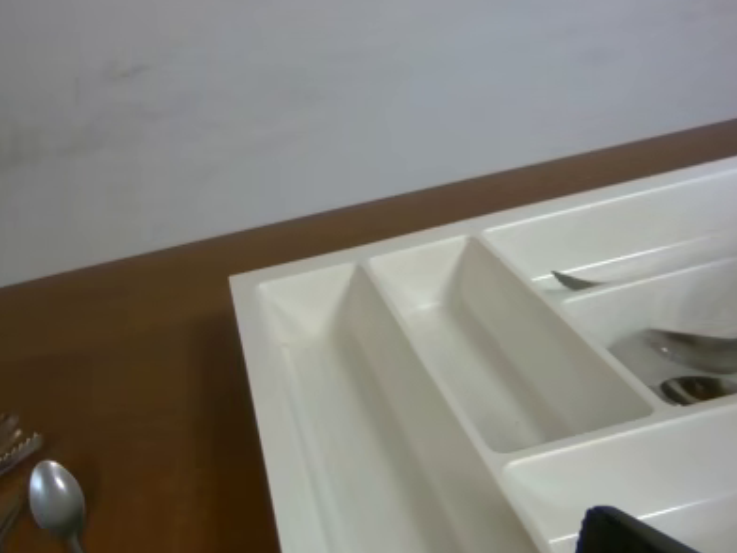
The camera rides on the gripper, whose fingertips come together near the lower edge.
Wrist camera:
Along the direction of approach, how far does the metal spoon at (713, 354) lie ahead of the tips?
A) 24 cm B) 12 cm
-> A
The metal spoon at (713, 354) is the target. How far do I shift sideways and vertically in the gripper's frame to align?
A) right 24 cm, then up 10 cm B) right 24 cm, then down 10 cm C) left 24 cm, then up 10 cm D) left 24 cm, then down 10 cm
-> B
